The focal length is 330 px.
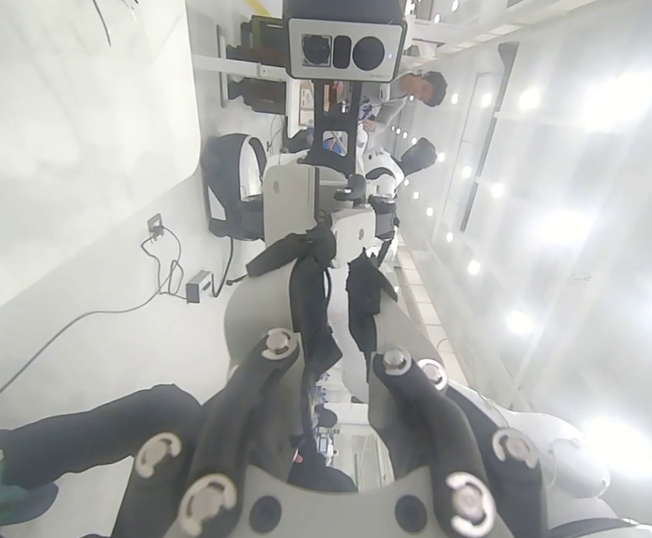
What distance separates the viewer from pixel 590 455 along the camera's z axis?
0.438 meters

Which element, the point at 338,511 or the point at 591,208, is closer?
the point at 338,511

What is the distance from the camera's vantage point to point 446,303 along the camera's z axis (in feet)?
20.682

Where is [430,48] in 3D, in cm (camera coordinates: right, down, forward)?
(201.2, -416.8, 634.2)

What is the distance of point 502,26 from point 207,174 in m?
5.833

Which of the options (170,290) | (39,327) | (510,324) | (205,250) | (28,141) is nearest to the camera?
(28,141)

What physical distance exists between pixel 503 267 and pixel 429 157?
3.979m

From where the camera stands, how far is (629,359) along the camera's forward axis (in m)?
3.770

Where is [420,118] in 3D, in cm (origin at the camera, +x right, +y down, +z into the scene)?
(189.9, -296.3, 658.4)

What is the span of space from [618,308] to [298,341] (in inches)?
207.51

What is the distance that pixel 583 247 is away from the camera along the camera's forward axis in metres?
4.283

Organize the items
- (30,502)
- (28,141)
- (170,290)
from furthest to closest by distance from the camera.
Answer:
(170,290)
(30,502)
(28,141)

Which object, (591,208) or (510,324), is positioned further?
(510,324)

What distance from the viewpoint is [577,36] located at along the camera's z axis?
4493 mm

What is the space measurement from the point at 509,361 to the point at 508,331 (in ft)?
1.625

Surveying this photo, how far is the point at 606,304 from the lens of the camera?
4.024 meters

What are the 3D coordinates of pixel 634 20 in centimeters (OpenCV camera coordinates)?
(376.8, -302.1, 389.9)

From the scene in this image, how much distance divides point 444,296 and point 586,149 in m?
3.200

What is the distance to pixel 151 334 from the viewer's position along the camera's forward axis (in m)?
1.691

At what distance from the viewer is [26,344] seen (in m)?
1.030

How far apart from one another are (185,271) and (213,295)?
49.9cm

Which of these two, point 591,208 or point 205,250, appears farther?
point 591,208

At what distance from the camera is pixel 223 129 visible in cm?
245.7
